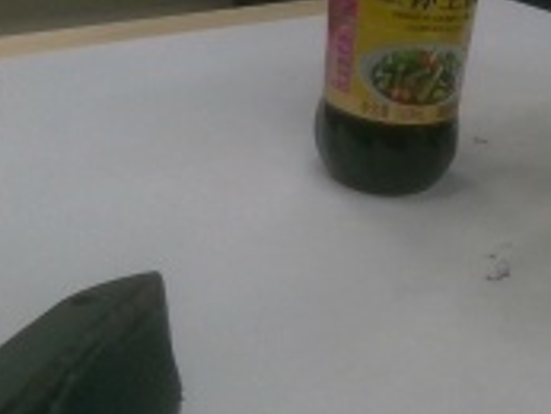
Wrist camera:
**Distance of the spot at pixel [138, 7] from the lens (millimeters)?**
1812 millimeters

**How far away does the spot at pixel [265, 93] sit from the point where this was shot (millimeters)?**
407 millimeters

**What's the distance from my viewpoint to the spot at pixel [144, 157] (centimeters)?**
33.1 centimeters

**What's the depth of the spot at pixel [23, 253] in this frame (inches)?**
10.3 inches

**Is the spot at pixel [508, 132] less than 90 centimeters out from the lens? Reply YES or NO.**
YES

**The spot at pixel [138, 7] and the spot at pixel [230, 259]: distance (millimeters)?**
1656 millimeters

